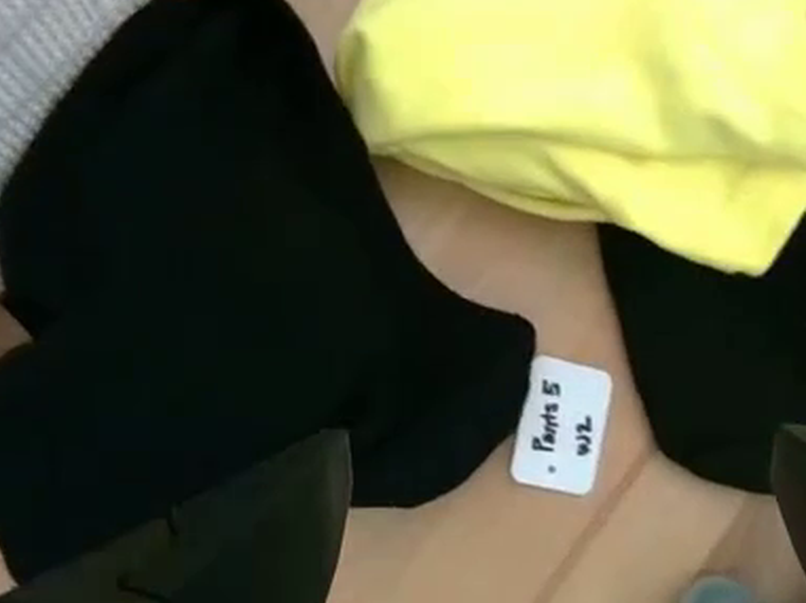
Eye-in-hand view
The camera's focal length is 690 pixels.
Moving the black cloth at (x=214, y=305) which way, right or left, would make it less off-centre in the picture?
right
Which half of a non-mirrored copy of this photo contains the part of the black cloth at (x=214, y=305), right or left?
left
